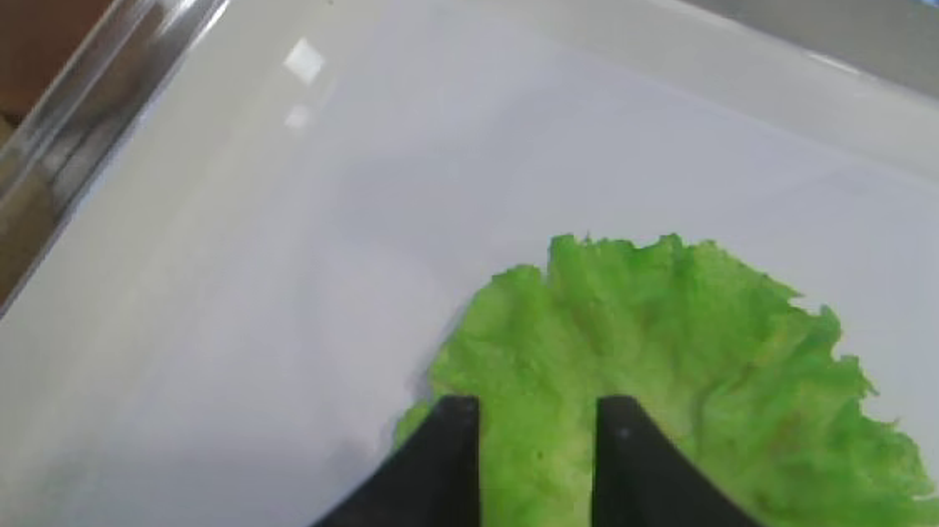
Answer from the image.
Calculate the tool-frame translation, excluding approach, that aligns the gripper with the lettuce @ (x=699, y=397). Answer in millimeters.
41 mm right; 32 mm down
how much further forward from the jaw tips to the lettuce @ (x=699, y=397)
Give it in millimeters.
75 mm
